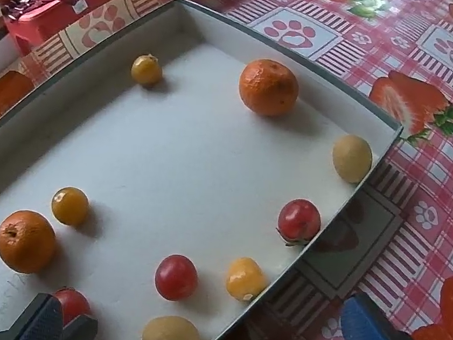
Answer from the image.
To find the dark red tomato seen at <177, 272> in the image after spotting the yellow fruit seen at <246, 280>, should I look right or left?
left
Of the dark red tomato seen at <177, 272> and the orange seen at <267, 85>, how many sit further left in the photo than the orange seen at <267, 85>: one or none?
one
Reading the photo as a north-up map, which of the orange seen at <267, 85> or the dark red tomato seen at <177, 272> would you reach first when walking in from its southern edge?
the dark red tomato
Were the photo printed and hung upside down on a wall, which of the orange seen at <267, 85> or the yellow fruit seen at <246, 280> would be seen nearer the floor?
the orange
